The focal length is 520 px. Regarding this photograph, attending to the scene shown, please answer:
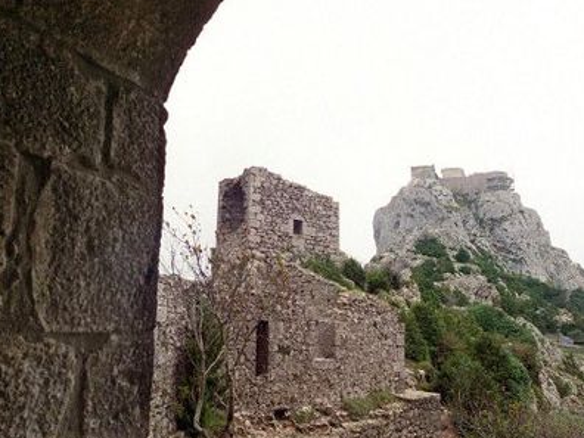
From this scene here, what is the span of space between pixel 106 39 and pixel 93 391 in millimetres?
821

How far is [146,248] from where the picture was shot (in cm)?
128

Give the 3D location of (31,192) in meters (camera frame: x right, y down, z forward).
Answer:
(-0.55, -0.06, 1.05)

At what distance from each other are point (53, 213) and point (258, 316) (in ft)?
33.3

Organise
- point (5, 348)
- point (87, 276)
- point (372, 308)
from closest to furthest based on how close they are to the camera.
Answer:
point (5, 348) → point (87, 276) → point (372, 308)

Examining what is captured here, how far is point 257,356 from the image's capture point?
36.3ft

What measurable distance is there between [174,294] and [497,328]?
18976 millimetres

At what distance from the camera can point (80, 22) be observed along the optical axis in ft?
3.78

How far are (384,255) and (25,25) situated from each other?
3270cm

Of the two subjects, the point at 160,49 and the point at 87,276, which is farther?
the point at 160,49

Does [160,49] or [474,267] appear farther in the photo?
[474,267]

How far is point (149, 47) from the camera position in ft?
4.33

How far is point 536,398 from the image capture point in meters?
17.0

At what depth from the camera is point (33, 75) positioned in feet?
3.50

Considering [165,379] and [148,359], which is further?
[165,379]

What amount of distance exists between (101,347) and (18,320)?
0.70 ft

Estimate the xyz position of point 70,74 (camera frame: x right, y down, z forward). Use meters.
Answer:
(-0.50, -0.33, 1.15)

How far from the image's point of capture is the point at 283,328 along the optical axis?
11.3 meters

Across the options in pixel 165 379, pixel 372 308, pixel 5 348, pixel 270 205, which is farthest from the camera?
pixel 270 205

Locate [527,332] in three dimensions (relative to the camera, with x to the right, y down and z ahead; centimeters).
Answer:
(1037, 508, 2391)

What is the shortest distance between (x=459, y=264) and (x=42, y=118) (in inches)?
1356

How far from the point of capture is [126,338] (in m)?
1.20

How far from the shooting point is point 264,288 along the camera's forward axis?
11.3 m
